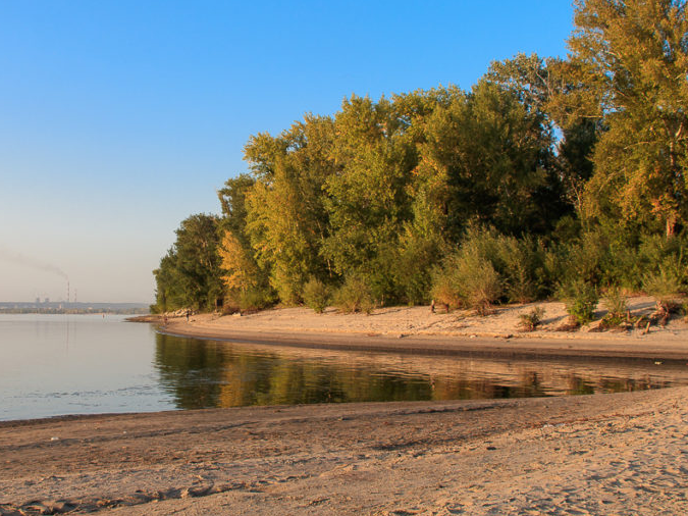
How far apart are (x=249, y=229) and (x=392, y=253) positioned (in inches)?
730

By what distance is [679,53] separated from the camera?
3259 centimetres

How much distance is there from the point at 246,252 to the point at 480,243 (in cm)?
2694

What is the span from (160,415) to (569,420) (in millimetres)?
7200

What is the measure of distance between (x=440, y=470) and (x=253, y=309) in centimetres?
5071

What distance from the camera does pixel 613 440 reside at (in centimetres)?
795

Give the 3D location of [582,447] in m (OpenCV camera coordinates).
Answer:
(2.77, 2.21, 7.63)

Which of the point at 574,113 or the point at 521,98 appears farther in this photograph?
the point at 521,98

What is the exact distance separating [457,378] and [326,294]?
26278 millimetres

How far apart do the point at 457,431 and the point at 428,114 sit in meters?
42.6

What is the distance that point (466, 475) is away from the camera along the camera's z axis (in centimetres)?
640

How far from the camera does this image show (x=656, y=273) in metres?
28.4

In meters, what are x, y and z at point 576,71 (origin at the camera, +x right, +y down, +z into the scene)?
(13.56, -10.97, 37.60)

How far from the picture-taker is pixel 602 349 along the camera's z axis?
2305 centimetres

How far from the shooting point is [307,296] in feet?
146

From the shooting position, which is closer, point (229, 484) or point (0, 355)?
point (229, 484)

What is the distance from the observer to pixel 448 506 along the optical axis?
16.7ft

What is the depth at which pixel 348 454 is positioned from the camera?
25.3 feet

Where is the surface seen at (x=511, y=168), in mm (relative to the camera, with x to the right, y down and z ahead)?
(11197, -6061, 43001)

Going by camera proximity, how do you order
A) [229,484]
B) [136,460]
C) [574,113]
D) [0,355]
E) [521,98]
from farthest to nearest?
1. [521,98]
2. [574,113]
3. [0,355]
4. [136,460]
5. [229,484]

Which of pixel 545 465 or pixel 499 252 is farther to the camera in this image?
pixel 499 252

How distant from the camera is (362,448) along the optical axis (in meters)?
8.20

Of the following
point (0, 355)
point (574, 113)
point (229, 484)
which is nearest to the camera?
point (229, 484)
